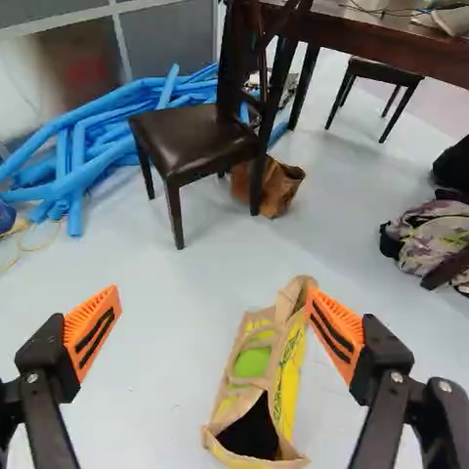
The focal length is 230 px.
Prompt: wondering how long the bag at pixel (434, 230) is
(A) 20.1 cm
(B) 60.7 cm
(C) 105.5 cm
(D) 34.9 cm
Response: D

